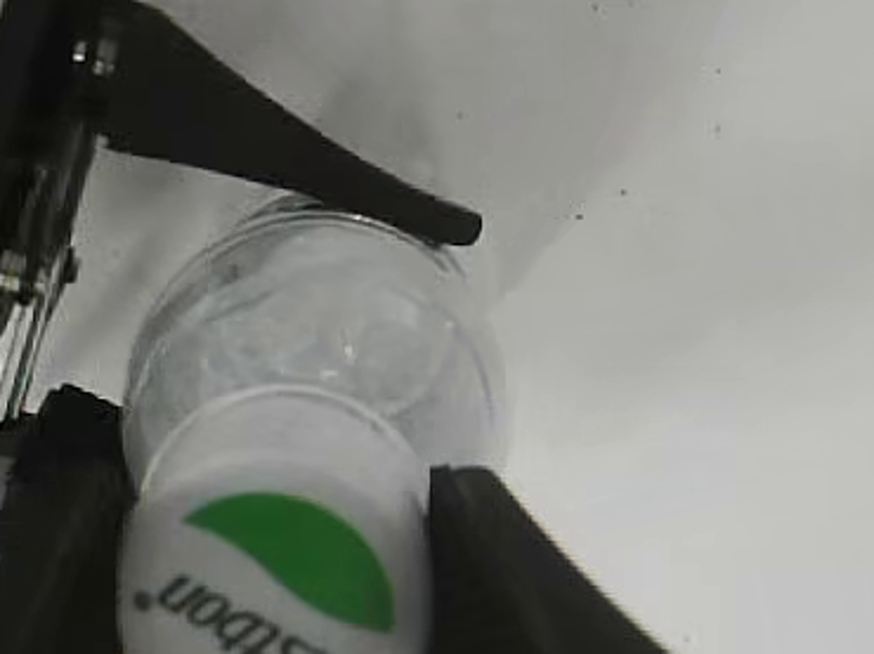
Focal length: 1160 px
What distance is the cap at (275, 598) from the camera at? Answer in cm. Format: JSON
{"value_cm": 10.9}
